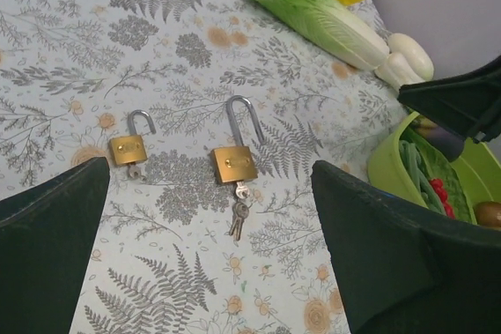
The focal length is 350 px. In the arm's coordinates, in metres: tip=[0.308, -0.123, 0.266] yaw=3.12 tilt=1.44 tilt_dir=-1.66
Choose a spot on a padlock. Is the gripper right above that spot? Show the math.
Padlock: pixel (233, 159)
Spot straight below the gripper: (94, 259)
Gap right in the image ≈ 0.147 m
Gap up in the image ≈ 0.130 m
Image right, in the arm's axes = (cos(yaw), sin(yaw)) = (cos(3.12), sin(3.12)) = (-1.000, 0.022)
Image up, in the arm's axes = (-sin(yaw), cos(yaw)) = (-0.022, -1.000)
Move = gap right * image right + gap up * image up = 0.147 * (-1.000, 0.022) + 0.130 * (-0.022, -1.000) = (-0.150, -0.127) m
New position = tip + move = (0.308, -0.123) + (-0.150, -0.127) = (0.158, -0.250) m
Distance to move = sqrt((-0.150)^2 + (-0.127)^2) = 0.197 m
Lined up (within 0.02 m)? 0.197 >= 0.02, so no
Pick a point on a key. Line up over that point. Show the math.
Key: pixel (239, 208)
Spot straight below the gripper: (94, 259)
Gap right in the image ≈ 0.164 m
Gap up in the image ≈ 0.075 m
Image right, in the arm's axes = (cos(yaw), sin(yaw)) = (cos(3.12), sin(3.12)) = (-1.000, 0.022)
Image up, in the arm's axes = (-sin(yaw), cos(yaw)) = (-0.022, -1.000)
Move = gap right * image right + gap up * image up = 0.164 * (-1.000, 0.022) + 0.075 * (-0.022, -1.000) = (-0.166, -0.071) m
New position = tip + move = (0.308, -0.123) + (-0.166, -0.071) = (0.142, -0.194) m
Distance to move = sqrt((-0.166)^2 + (-0.071)^2) = 0.181 m
Lined up before moving (within 0.02 m)? 0.181 >= 0.02, so no
